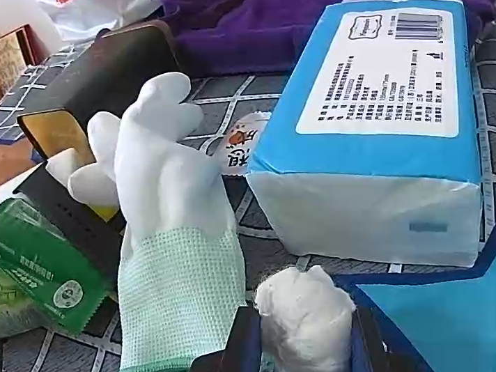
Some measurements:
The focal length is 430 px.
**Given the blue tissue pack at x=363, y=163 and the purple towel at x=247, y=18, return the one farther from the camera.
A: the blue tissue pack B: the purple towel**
B

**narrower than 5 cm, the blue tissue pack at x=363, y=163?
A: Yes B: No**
B

